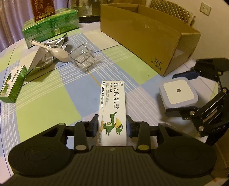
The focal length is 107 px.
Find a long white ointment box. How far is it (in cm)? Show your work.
Pixel: (113, 106)
Edge pixels: (98, 113), (125, 113)
Span in the image = 125 - 98 = 27 px
True span: about 3.7 cm
Distance from the camera = focal length * true span / span in the image = 107 * 3.7 / 27 = 14.7 cm
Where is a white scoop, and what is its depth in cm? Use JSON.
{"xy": [57, 52], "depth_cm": 24.2}
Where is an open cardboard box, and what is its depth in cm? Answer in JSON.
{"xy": [143, 34], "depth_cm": 23.8}
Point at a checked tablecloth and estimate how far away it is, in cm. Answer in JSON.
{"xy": [43, 103], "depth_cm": 19.0}
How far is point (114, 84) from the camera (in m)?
0.17
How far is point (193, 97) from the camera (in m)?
0.14
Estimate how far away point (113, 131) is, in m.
0.13
